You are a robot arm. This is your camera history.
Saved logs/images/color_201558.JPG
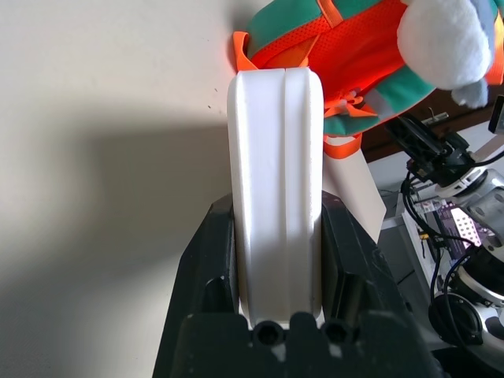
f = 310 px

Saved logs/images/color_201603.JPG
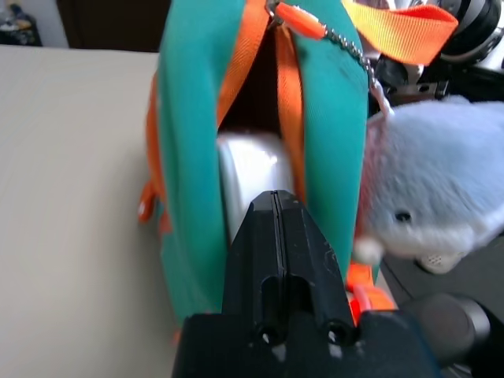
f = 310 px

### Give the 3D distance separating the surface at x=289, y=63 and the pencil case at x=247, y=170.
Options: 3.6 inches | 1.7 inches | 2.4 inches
1.7 inches

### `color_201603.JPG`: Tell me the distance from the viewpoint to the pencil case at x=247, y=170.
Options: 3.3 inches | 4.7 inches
4.7 inches

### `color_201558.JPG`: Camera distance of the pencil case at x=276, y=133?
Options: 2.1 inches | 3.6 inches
3.6 inches

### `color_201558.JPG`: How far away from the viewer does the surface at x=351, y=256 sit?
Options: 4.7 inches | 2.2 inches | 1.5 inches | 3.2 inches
3.2 inches

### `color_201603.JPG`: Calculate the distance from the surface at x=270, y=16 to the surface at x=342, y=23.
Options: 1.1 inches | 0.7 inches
1.1 inches

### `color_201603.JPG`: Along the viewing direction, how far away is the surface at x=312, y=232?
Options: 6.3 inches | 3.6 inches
3.6 inches

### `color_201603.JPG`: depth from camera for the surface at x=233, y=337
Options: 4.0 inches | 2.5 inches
2.5 inches

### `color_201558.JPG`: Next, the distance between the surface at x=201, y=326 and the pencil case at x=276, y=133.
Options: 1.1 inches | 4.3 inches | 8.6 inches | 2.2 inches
2.2 inches

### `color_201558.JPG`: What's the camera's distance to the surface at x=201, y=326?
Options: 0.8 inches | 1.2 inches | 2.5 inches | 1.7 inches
2.5 inches

